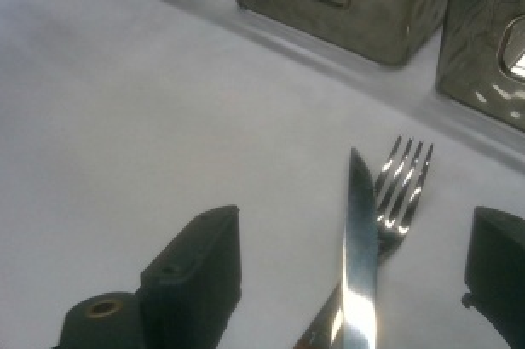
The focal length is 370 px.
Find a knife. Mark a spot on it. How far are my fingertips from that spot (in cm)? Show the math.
Where the fingertips would meet: at (349, 232), depth ≈ 11.2 cm
Knife: at (360, 256), depth ≈ 16.3 cm
Ahead = object depth - fingertip depth = 16.3 - 11.2 = 5.1 cm
Right of the fingertips ≈ 0.9 cm
Down from the fingertips ≈ 1.4 cm
Straight-line distance = sqrt(ahead^2 + right^2 + down^2) = sqrt(5.1^2 + 0.9^2 + 1.4^2) = 5.4 cm
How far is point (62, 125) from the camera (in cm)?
24.0
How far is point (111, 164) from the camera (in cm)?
21.7
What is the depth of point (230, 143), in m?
0.214
